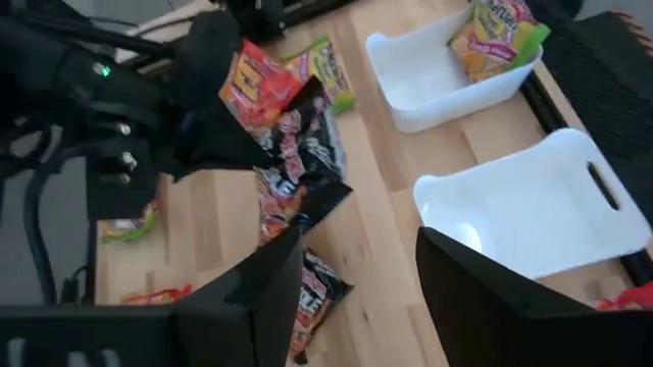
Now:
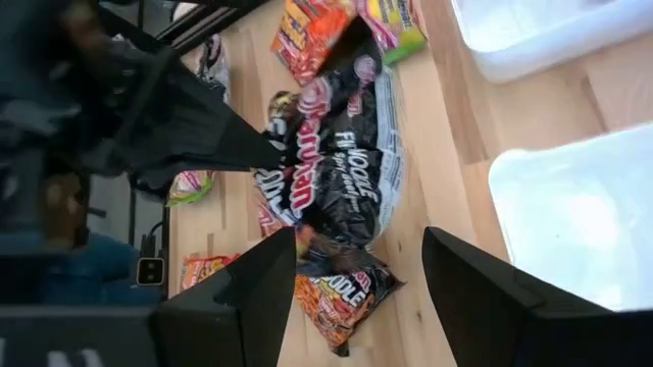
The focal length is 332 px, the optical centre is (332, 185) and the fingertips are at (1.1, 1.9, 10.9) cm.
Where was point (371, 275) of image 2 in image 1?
[326, 283]
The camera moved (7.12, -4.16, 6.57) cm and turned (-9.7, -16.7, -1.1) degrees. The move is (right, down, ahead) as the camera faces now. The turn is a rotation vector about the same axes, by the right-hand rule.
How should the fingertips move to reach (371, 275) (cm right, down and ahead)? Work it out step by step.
In image 1: (326, 283)
Lens distortion: small
With the camera's turn undone = (326, 283) rotated by (9.7, 16.7, 1.1) degrees = (422, 227)
Shift in x = 422 − 371 = 51 px
Pixels from centre = 422 − 332 = 90 px
Depth = (focal length × move right − pixels from centre × move ahead) ÷ shift = (332 × 7.12 − 90 × 6.57) ÷ 51 = (2363.84 − 591.3) ÷ 51 = 1772.54 ÷ 51 = 34.8 cm
Right of the camera = (x − centre x) × depth ÷ focal length = (371 − 332) × 34.8 ÷ 332 = 4.1 cm
Down from the camera = (y − centre y) × depth ÷ focal length = (275 − 185) × 34.8 ÷ 332 = 9.4 cm
From the fingertips = (right, down, depth) − fingertips = (4.1, 9.4, 34.8) − (1.1, 1.9, 10.9) = (3.0, 7.5, 23.9) cm
Is that point where the fingertips would close? no
